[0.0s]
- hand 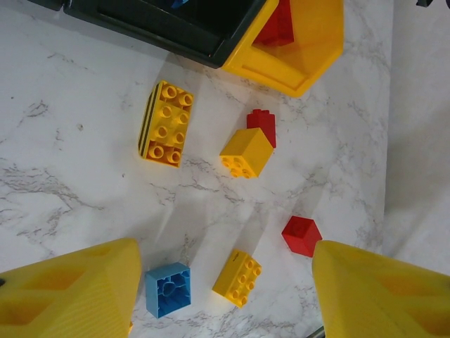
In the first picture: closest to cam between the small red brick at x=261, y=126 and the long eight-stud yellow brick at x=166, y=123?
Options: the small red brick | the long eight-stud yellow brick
the long eight-stud yellow brick
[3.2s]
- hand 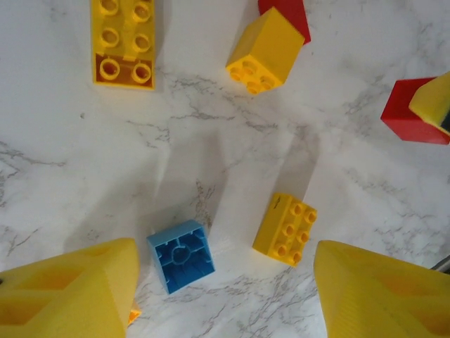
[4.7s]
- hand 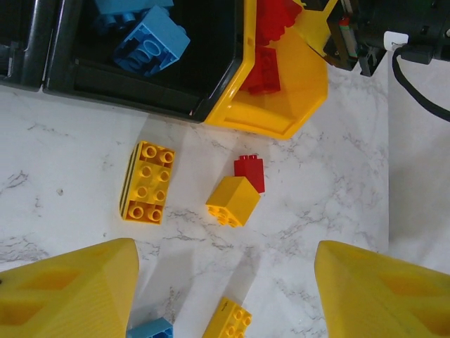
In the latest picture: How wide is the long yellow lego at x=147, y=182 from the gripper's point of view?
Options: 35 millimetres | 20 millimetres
35 millimetres
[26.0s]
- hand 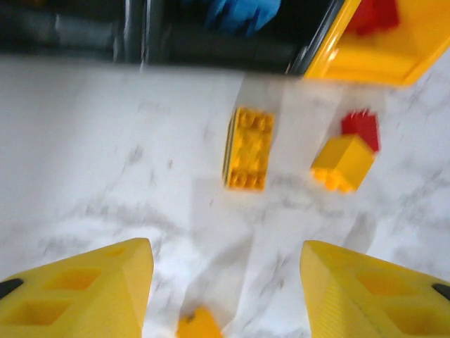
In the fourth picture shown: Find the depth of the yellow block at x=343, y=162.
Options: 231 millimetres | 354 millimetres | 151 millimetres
231 millimetres
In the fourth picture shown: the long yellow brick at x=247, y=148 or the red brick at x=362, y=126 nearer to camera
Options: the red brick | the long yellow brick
the long yellow brick
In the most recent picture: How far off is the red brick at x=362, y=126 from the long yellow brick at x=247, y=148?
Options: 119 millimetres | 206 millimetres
119 millimetres
